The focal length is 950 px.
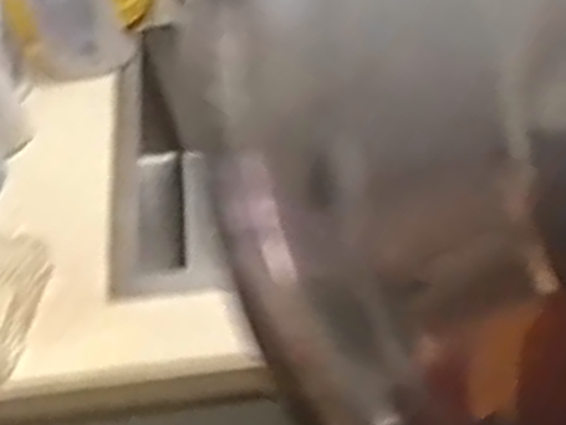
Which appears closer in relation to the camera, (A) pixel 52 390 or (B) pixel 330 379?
(B) pixel 330 379

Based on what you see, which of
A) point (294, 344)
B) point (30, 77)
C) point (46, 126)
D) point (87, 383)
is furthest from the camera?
point (46, 126)

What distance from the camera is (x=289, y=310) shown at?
359 millimetres

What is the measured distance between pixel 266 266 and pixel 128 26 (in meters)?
0.729

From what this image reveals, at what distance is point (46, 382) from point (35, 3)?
0.409 m

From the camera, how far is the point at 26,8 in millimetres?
1021

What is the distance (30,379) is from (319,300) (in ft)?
1.756

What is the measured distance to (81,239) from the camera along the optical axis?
132.1 centimetres

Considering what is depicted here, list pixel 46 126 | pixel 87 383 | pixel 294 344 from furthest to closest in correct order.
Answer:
pixel 46 126, pixel 87 383, pixel 294 344

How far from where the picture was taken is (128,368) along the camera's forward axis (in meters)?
0.829

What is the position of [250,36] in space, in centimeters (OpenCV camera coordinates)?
(-1.2, -6.6, 36.4)

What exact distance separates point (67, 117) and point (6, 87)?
0.970 ft

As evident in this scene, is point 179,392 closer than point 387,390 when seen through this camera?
No

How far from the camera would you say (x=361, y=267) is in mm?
359

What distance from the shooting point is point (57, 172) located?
1.318 meters

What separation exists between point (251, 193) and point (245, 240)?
2.0 centimetres

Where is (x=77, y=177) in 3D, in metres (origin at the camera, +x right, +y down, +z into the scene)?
(-0.279, -0.047, 1.325)

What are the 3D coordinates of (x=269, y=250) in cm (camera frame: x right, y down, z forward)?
(-0.5, 1.4, 35.3)

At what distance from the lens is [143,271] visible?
0.892 metres

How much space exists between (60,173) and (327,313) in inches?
39.86

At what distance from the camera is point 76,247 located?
51.99 inches

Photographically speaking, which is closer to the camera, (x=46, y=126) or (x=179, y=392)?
(x=179, y=392)

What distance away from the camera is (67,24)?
1.032m
